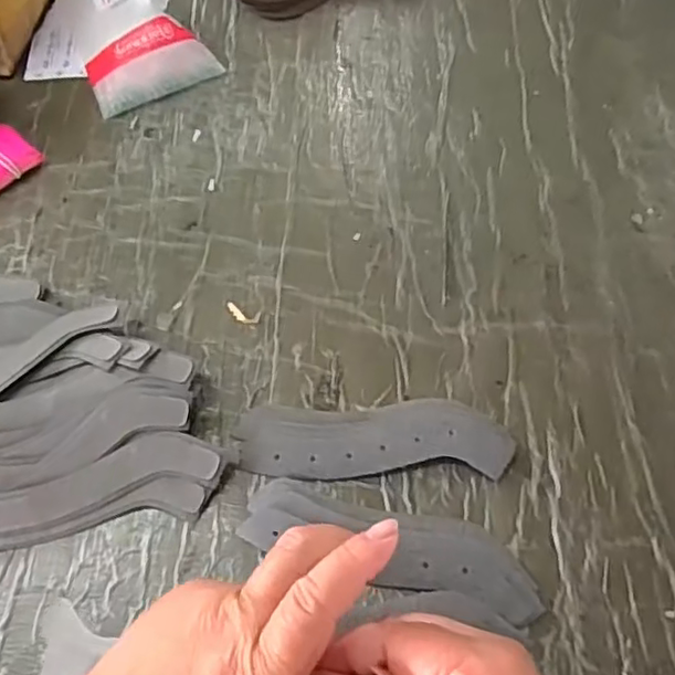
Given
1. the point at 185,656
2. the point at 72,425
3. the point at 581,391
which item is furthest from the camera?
the point at 581,391

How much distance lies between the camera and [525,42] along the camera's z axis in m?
0.626

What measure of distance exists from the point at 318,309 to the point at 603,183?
254 mm

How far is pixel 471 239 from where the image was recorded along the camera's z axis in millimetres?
520

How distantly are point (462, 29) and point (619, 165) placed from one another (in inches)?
7.93

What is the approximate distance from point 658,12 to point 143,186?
51.1cm

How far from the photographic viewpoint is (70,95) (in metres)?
0.581

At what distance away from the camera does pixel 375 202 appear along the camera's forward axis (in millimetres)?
536

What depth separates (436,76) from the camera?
60.4 cm

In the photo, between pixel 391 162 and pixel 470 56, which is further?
pixel 470 56

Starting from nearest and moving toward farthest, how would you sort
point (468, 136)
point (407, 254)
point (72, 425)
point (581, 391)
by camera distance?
point (72, 425) → point (581, 391) → point (407, 254) → point (468, 136)

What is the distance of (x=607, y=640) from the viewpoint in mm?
391

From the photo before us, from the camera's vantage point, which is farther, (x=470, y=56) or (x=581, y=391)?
(x=470, y=56)

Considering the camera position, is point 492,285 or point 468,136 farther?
point 468,136

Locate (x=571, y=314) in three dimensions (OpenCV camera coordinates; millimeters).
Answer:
(165, -17, 491)

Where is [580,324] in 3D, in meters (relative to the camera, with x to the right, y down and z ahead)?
(0.170, -0.010, 0.487)

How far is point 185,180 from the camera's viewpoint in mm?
538

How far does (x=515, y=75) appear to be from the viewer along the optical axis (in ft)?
1.988

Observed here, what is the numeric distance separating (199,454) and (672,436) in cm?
30.1

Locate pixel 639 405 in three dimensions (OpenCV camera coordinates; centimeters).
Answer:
(19.7, 4.4, 46.0)

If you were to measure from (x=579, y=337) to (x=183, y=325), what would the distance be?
28.0cm

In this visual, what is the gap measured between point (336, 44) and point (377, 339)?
0.315m

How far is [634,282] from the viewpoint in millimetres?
506
